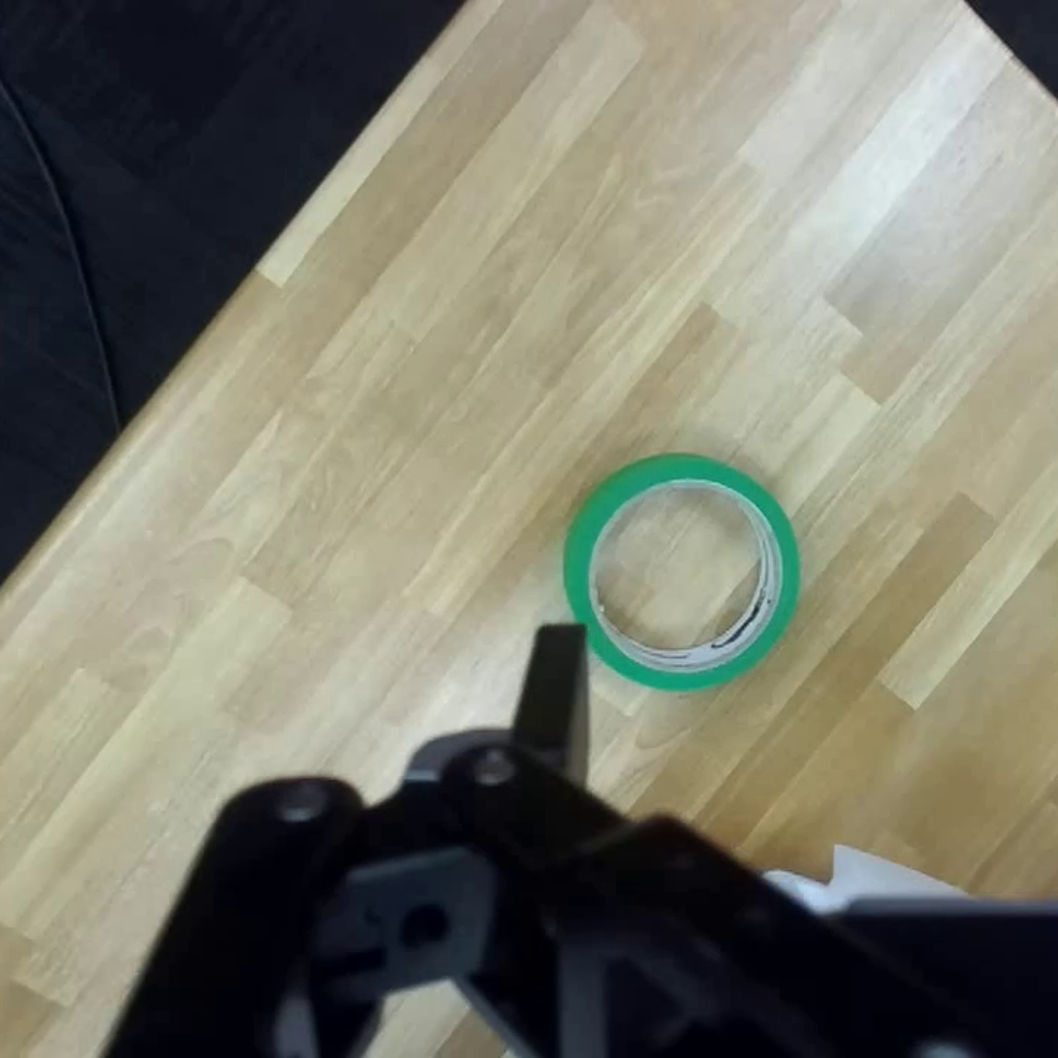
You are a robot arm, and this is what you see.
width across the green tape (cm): 9.9
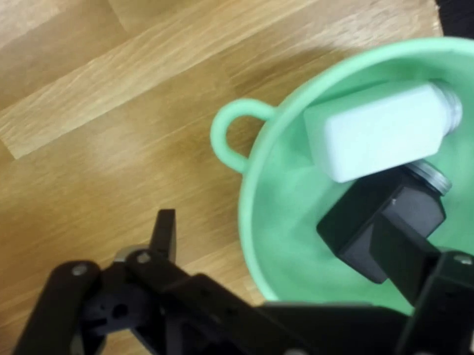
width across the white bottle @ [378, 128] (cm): 4.2
